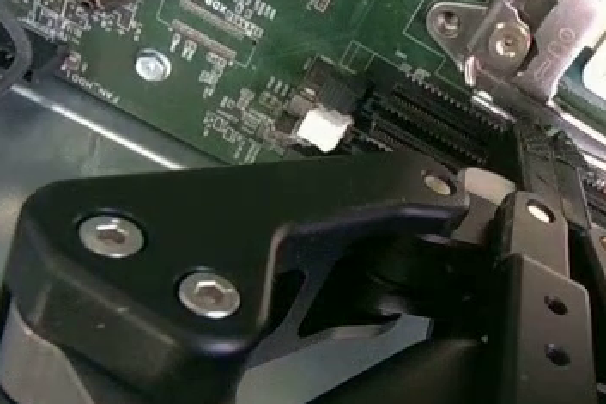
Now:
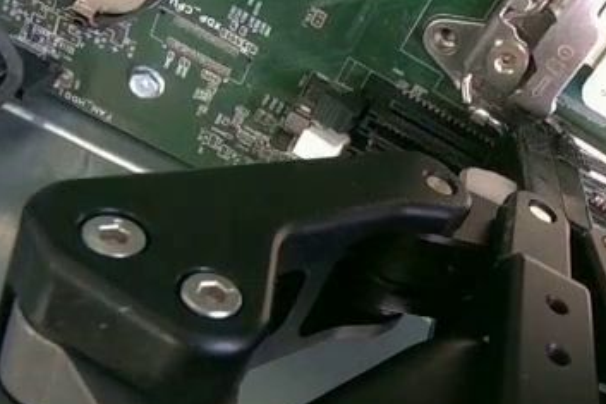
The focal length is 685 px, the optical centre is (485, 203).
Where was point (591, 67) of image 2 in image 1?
[592, 50]
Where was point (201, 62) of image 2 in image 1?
[207, 45]
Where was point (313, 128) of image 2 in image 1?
[317, 110]
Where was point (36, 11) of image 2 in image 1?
out of view
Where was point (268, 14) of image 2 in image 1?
out of view
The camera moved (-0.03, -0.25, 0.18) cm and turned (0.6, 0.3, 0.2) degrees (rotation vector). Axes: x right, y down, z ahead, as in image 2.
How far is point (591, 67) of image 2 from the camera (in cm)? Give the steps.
Match in image 1: (592, 50)
Lens distortion: small
Corrected for the turn = (592, 50) rotated by (-0.6, -0.3, -0.2) degrees = (588, 57)
Disparity in y = 57 - 67 = -10 px
Pixels from centre = 57 - 203 = -146 px
Depth = (focal length * move down - pixels from centre * move ahead) / disparity = (685 * (-0.25) - (-146) * 0.18) / (-10) = (-171.25 - (-26.28)) / (-10) = -144.97 / (-10) = 14.5 cm
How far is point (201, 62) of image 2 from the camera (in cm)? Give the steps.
Match in image 1: (207, 45)
Lens distortion: small
Corrected for the turn = (207, 45) rotated by (-0.6, -0.3, -0.2) degrees = (203, 53)
Disparity in y = 53 - 62 = -9 px, too small to triangulate
Depth ~ 15.1 cm
